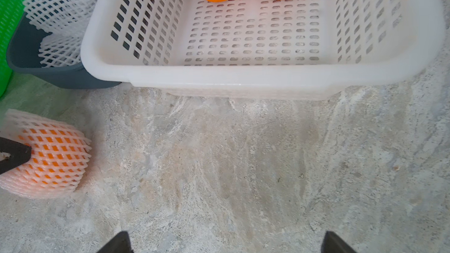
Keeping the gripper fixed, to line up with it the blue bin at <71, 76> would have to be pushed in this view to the right.
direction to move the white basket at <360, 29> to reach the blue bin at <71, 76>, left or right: left
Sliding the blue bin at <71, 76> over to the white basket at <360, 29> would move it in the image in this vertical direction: up.
